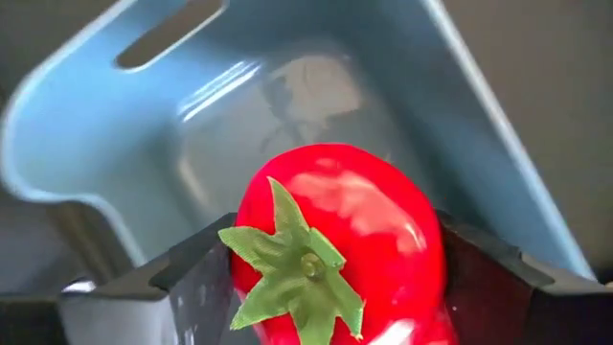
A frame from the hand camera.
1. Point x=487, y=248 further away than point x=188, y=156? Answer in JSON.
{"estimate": false}
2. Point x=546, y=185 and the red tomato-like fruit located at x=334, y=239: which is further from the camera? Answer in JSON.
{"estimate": "point x=546, y=185"}
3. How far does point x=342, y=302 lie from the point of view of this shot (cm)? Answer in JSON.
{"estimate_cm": 7.1}
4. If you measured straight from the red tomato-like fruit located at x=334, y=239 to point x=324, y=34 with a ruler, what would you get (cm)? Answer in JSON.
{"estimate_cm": 12.1}
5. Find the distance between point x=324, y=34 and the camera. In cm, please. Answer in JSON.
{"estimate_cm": 16.0}
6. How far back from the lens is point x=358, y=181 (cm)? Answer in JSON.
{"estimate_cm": 8.0}
